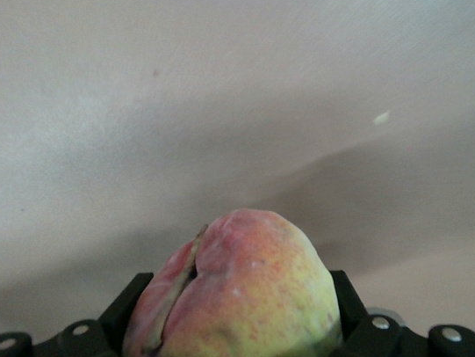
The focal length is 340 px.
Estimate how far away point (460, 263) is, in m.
0.191
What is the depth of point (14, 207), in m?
0.222
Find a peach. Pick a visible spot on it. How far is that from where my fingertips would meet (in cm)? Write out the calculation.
Where the fingertips would meet: at (241, 280), depth ≈ 16.4 cm
Peach: at (242, 296), depth ≈ 10.9 cm
Ahead = object depth - fingertip depth = 10.9 - 16.4 = -5.5 cm
Right of the fingertips ≈ 0.4 cm
Down from the fingertips ≈ -1.5 cm
Distance = sqrt(ahead^2 + right^2 + down^2) = sqrt((-5.5)^2 + 0.4^2 + (-1.5)^2) = 5.7 cm
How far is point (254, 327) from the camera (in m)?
0.103
